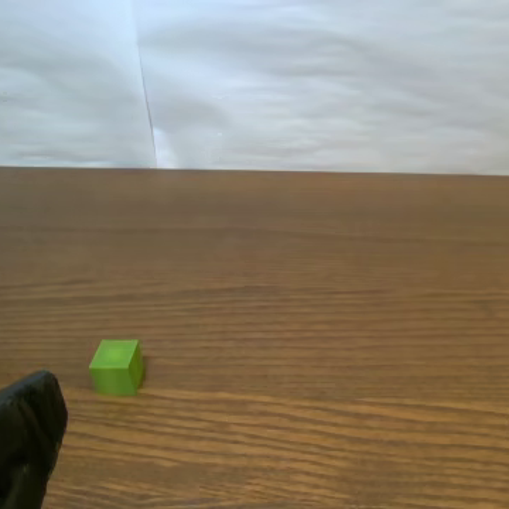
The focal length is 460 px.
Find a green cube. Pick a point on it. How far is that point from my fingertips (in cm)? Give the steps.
Where the fingertips would meet: at (289, 401), depth ≈ 9.9 cm
Green cube: at (118, 366), depth ≈ 30.7 cm
Forward = object depth − fingertip depth = 30.7 − 9.9 = 20.8 cm
Right of the fingertips ≈ -11.3 cm
Down from the fingertips ≈ 4.1 cm
Distance = √(forward² + right² + down²) = √(20.8² + (-11.3)² + 4.1²) = 24.0 cm
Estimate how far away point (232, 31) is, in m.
0.544
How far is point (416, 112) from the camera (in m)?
0.583
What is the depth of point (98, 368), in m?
0.307
